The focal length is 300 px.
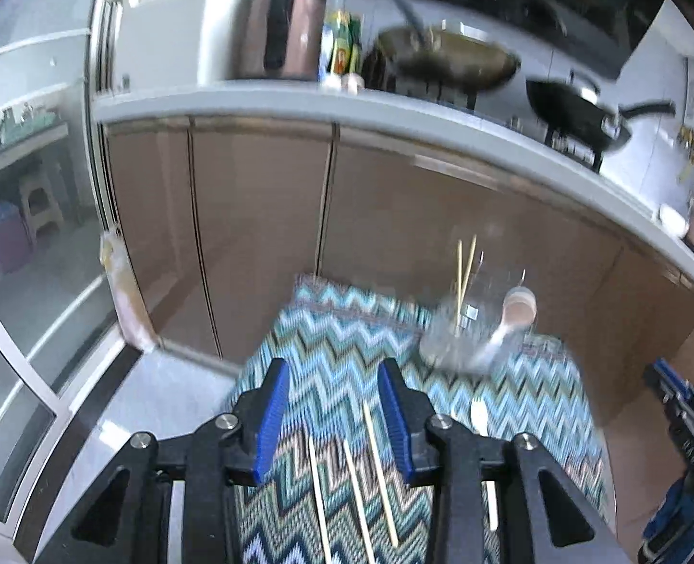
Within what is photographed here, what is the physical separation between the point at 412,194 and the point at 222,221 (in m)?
0.343

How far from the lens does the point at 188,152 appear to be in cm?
43.2

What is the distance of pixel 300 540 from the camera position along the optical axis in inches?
8.36

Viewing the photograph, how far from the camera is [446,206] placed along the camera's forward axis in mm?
421

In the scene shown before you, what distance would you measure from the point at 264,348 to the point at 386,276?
0.243 metres

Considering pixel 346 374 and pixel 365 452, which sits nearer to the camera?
pixel 365 452

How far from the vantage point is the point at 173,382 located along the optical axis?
2.611 ft

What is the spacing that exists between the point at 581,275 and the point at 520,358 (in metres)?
0.201

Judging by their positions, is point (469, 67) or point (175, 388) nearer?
point (469, 67)

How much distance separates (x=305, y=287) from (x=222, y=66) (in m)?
0.436

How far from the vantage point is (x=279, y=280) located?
57.1 cm

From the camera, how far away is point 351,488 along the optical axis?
0.887 feet

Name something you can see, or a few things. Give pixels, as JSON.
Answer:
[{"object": "glass sliding door", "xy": [12, 300]}]

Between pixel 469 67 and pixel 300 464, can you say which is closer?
pixel 300 464

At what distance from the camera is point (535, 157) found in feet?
1.097

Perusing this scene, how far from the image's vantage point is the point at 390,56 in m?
0.499

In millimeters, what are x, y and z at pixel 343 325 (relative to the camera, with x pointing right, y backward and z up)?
(-6, -467, -69)

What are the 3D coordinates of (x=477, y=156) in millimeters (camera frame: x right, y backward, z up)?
(186, -363, 178)
